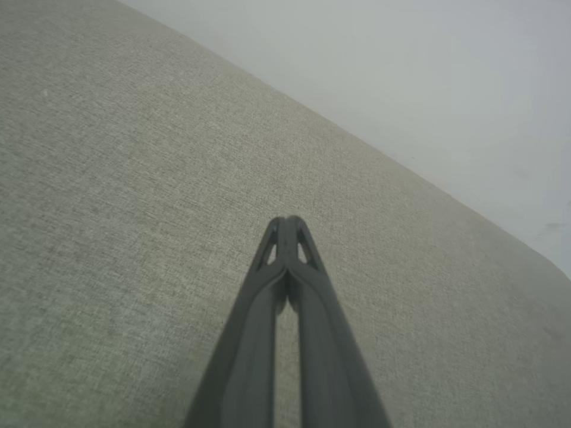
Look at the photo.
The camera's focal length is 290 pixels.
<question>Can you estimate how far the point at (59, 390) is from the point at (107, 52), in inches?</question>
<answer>Close to 11.3in.</answer>
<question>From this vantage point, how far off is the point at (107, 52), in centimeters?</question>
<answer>About 27.7cm from the camera.</answer>
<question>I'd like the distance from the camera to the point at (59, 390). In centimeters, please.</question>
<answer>It's roughly 12.7cm from the lens.</answer>
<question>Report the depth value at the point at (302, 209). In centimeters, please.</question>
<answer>Around 26.1cm.</answer>
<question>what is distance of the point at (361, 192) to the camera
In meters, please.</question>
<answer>Approximately 0.326m.</answer>
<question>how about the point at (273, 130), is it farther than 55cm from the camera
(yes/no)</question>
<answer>No.</answer>
